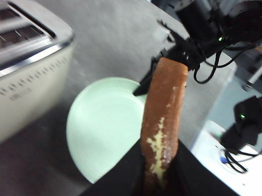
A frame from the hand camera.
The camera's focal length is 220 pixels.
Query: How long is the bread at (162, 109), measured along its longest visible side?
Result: Around 5.3 cm.
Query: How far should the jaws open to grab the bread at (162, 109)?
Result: Around 1.4 cm.
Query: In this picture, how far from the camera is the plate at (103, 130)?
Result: Around 41.4 cm.
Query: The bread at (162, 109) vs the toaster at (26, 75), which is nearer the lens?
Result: The bread.
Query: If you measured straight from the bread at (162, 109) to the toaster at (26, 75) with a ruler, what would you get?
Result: Around 29.9 cm.
